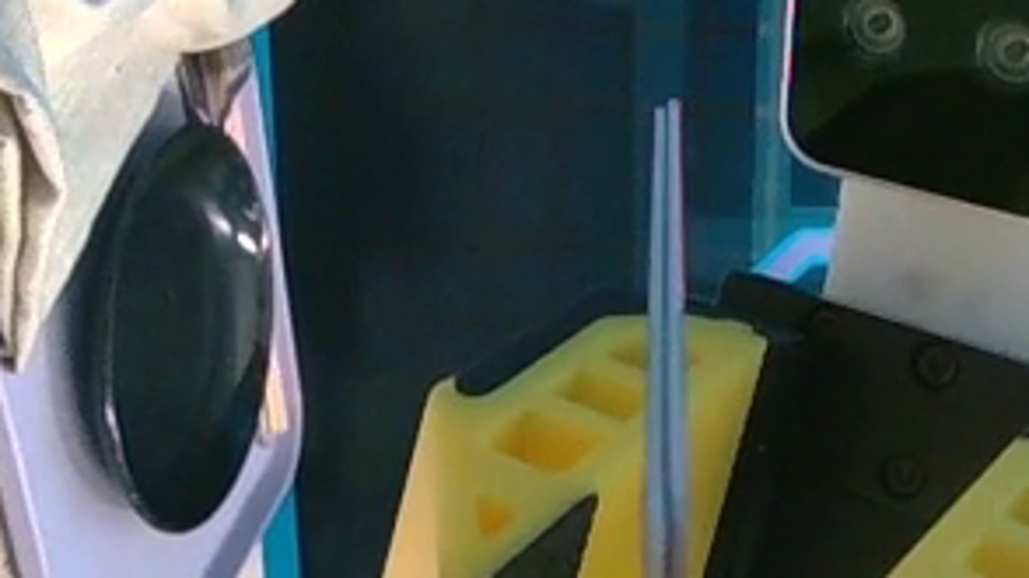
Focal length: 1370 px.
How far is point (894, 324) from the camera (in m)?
0.183
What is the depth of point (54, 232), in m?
0.392
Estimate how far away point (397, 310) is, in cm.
67.9
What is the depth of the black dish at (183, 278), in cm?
49.3
